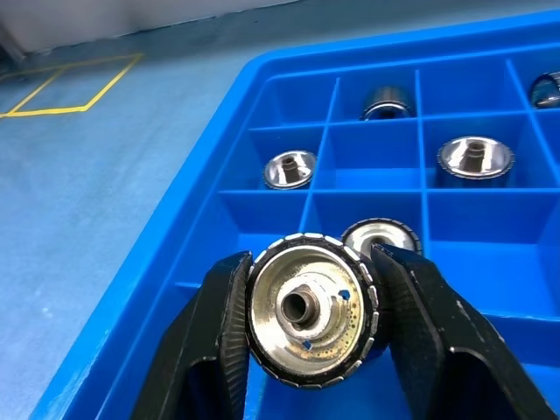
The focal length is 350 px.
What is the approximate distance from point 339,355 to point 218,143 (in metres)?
0.134

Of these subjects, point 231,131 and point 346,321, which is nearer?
point 346,321

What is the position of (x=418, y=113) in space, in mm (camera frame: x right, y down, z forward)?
(76, -56, 189)

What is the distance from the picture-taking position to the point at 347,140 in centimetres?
20.2

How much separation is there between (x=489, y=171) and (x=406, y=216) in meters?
0.048

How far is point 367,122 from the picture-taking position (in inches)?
7.55

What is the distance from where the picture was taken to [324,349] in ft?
0.276

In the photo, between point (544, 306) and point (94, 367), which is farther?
point (544, 306)

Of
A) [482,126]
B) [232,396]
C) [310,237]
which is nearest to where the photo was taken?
[232,396]

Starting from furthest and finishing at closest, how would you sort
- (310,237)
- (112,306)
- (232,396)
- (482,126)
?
1. (482,126)
2. (112,306)
3. (310,237)
4. (232,396)

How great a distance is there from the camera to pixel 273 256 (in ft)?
0.307

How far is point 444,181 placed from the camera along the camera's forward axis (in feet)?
0.586

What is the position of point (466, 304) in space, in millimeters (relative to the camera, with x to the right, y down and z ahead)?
(37, 18, 68)

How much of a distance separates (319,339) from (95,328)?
0.082 metres

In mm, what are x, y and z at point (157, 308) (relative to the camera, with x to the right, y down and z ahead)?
(-49, 37, 135)

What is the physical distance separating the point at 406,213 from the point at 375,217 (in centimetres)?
1.5

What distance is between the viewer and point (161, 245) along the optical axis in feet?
0.461

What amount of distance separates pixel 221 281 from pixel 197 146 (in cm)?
12.1

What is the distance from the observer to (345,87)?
22.0 cm

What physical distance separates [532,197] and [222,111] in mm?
163

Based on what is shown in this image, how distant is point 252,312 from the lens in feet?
0.294

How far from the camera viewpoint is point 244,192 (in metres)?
0.179

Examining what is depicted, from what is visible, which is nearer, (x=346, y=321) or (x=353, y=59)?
(x=346, y=321)
